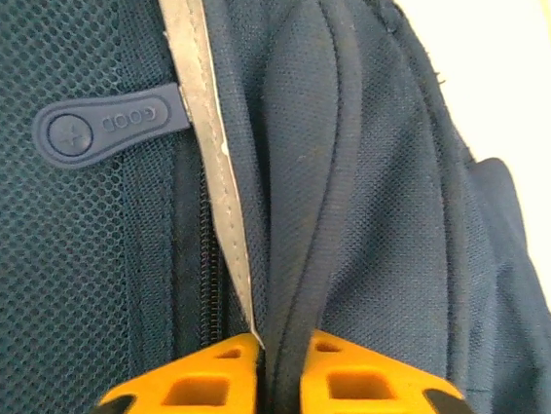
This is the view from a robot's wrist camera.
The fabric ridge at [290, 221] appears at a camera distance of 3.1 in.
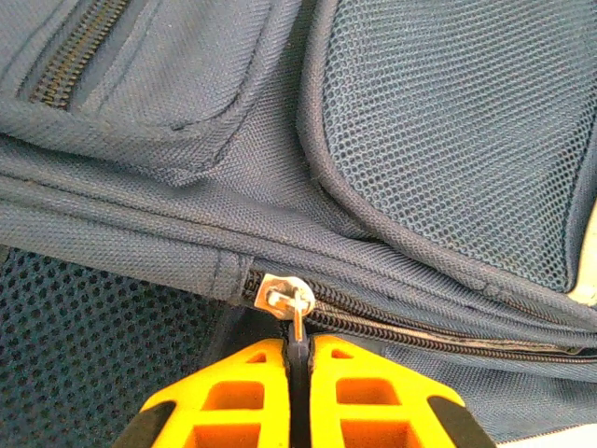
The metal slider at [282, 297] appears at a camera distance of 3.2 in.
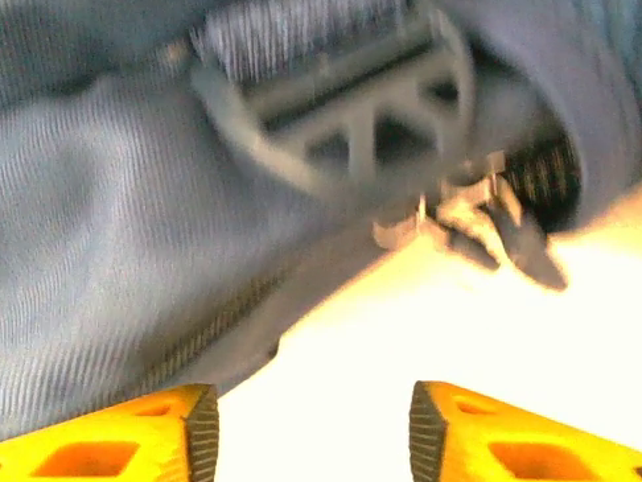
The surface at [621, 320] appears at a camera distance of 6.4 in.
